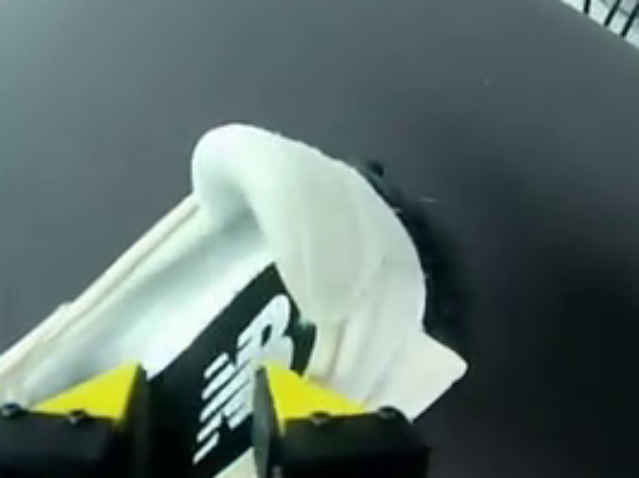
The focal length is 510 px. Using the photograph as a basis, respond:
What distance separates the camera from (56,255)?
0.27 meters

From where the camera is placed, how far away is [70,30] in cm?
35.1

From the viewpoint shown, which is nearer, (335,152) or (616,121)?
(616,121)

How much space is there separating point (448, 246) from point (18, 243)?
26.5 cm

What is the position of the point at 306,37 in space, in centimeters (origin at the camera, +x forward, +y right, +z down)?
(25.6, -0.4, -10.7)

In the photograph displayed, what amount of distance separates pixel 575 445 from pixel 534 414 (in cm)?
2.1

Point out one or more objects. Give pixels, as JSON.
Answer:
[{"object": "black insole", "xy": [231, 342]}]

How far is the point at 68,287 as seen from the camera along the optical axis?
261 mm

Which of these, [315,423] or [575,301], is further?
[575,301]

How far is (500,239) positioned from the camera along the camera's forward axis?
0.628 ft

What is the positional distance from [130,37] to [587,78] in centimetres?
28.7

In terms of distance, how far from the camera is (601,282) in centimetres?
17.2

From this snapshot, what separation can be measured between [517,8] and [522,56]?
0.095 ft

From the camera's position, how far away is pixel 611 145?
0.603 ft

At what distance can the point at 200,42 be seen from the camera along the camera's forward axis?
284 millimetres

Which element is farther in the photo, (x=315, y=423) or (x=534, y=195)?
(x=534, y=195)

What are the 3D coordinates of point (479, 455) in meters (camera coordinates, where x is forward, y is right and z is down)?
(0.170, 0.063, 0.079)

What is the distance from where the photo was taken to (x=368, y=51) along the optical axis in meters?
0.24
